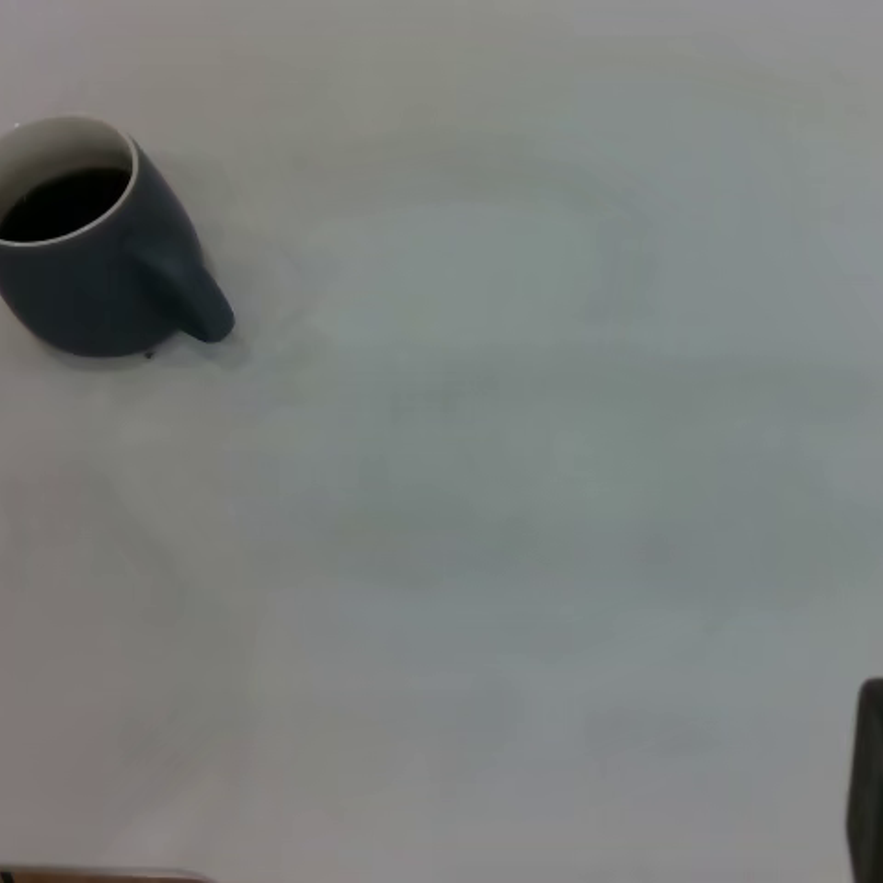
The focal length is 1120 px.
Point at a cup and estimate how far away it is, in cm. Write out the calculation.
Location: (89, 258)
Endpoints: (32, 124), (138, 352)
Apparent size = sqrt((138 - 32)**2 + (352 - 124)**2) = 251 px
Physical size ~ 11.2 cm
Depth = focal length * physical size / apparent size = 1120 * 11.2 / 251 = 50.0 cm
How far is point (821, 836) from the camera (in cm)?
44.0
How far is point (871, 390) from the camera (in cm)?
53.6
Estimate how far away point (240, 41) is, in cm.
63.9
